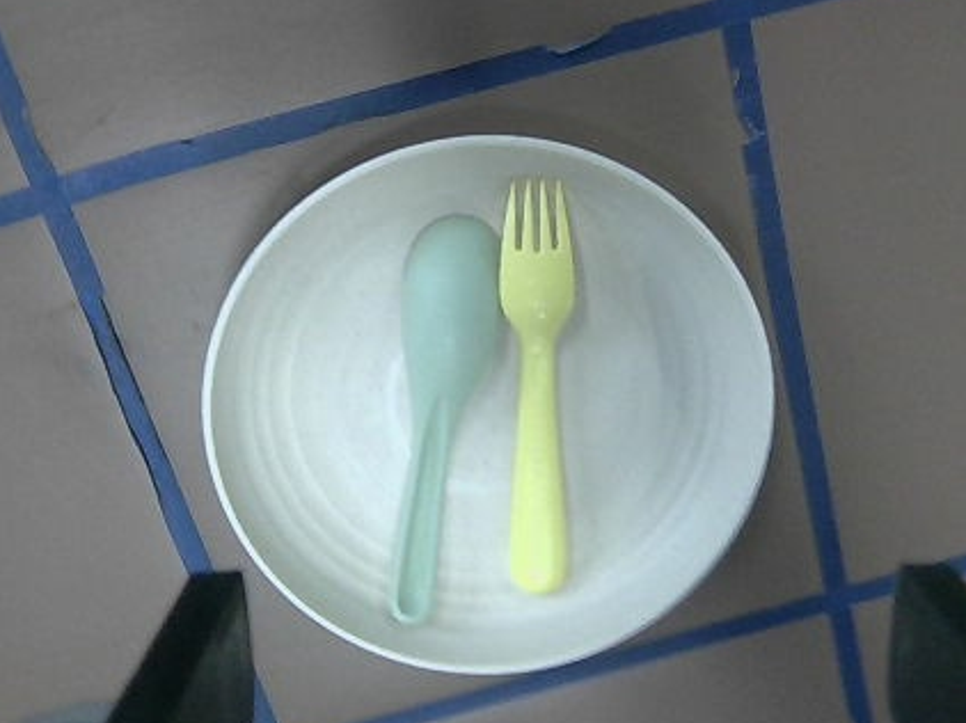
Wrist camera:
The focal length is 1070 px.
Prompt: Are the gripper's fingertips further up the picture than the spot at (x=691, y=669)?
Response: yes

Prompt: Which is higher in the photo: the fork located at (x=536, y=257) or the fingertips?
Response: the fork located at (x=536, y=257)

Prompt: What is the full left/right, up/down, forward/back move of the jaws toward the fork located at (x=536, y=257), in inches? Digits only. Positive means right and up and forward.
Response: [-0.1, 0.8, 8.3]

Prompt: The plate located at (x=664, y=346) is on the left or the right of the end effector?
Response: right

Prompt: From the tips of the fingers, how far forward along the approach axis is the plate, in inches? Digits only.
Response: 9.5

